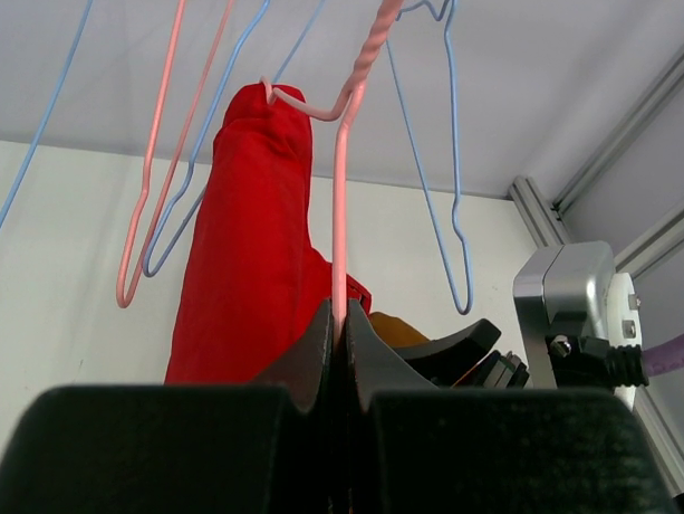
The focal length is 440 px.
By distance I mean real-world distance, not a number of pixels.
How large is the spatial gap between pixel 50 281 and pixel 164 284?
5.60 inches

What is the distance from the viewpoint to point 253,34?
2.023 ft

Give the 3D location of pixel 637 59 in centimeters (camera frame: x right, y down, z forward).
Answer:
(49.6, -33.0, 72.0)

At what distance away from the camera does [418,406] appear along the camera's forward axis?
3.4cm

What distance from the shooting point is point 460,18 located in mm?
634

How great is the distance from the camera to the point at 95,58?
0.621 m

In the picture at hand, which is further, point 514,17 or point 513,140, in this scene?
point 513,140

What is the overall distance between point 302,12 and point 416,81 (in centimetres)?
21.1

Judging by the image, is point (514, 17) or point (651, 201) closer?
point (514, 17)

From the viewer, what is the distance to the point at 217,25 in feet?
1.974

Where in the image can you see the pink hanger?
[342,209]

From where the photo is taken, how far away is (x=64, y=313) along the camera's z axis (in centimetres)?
55.3

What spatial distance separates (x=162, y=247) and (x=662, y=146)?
33.64 inches

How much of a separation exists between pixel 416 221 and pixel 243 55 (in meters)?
0.402

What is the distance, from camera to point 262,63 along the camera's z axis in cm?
65.2

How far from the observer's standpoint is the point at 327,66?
2.194 feet

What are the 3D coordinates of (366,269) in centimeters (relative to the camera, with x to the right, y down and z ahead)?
(4.0, 2.1, 71.1)

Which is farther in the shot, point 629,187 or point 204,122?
point 629,187
